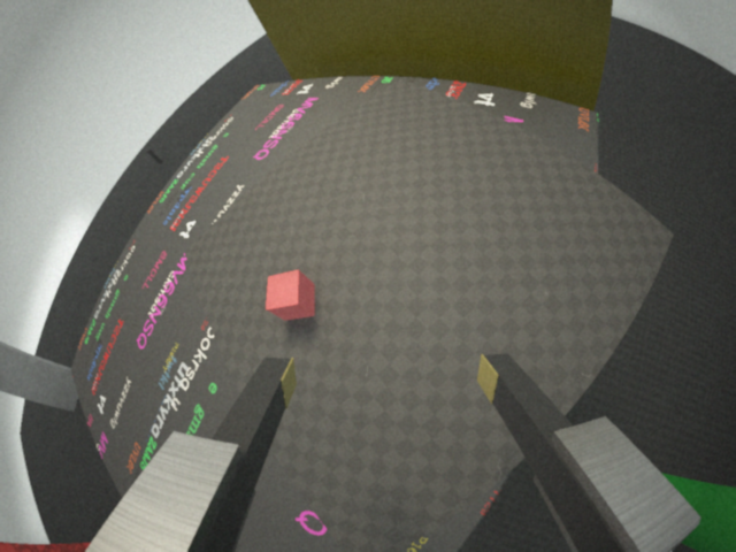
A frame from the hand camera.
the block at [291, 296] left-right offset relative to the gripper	left by 0.08 metres
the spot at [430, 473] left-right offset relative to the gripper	right by 0.04 metres
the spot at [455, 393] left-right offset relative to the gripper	right by 0.06 metres
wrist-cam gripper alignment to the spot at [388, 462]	right by 0.01 metres, down by 0.11 metres
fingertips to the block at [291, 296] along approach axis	0.12 metres
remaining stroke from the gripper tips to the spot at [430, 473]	0.03 metres
